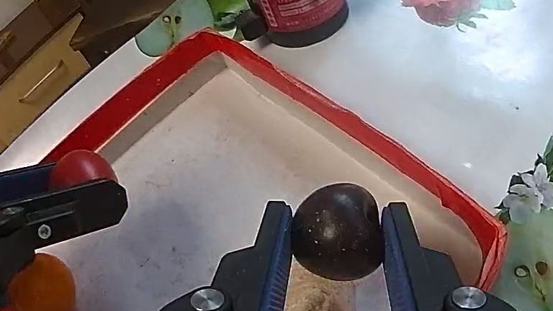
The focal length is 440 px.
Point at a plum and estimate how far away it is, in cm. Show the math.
Position in the image: (335, 230)
Edge pixels: (337, 183), (337, 280)
Apparent size = 280 - 183 = 97 px
Real size ≈ 2.7 cm
Depth = focal length × real size / apparent size = 440 × 2.7 / 97 = 12.2 cm
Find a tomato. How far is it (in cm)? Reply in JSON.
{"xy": [79, 165], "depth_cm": 15.9}
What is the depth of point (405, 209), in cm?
11.5
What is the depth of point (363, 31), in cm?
26.3
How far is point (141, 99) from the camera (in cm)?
24.1
